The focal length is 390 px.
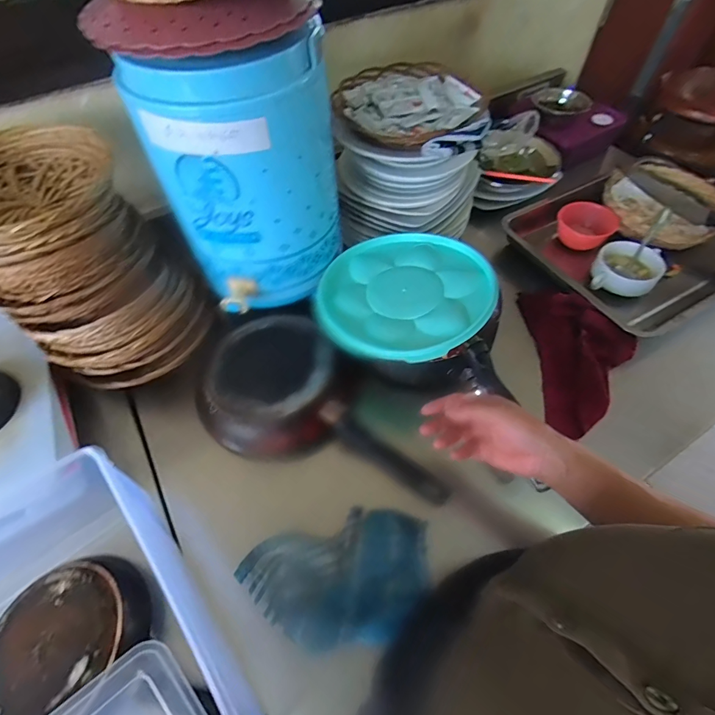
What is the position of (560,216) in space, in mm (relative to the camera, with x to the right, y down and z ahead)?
(404, -279, 777)

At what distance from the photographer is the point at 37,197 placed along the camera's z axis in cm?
51.0

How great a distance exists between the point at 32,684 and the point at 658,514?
2.023ft

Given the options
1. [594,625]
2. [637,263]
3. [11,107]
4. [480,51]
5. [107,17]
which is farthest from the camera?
[480,51]

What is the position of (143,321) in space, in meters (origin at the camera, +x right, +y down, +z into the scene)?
(-0.300, -0.050, 0.547)

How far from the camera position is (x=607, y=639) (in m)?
0.20

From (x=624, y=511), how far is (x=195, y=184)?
22.50 inches

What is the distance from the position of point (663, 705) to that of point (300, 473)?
0.55 m

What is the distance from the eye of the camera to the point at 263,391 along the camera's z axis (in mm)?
544

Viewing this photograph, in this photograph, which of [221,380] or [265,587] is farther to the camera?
[221,380]

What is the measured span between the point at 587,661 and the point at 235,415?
0.45 m

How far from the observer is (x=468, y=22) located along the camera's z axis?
2.732 feet

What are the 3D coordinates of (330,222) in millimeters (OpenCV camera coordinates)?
(-41, -201, 585)

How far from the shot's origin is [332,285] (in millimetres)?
578

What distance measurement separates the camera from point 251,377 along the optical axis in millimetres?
562

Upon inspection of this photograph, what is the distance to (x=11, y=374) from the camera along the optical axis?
0.56 meters

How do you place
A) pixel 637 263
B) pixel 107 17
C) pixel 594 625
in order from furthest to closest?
pixel 637 263
pixel 107 17
pixel 594 625

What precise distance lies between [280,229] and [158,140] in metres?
0.16

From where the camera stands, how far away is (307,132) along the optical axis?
46.2 cm

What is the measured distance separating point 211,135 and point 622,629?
1.680 feet

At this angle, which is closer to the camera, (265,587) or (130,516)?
(130,516)

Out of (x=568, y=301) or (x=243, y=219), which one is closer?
(x=243, y=219)

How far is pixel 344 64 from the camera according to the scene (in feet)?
2.40
